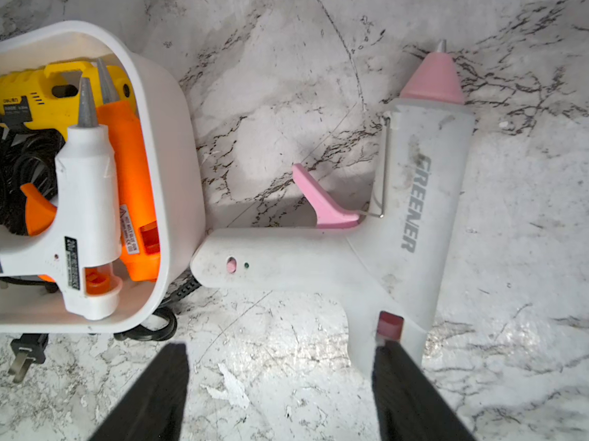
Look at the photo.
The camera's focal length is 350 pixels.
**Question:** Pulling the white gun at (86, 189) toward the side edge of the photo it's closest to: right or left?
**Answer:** left

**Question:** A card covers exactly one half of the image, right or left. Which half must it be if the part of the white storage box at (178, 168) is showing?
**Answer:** right

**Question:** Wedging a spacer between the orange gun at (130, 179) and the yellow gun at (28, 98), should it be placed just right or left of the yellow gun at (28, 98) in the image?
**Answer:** right

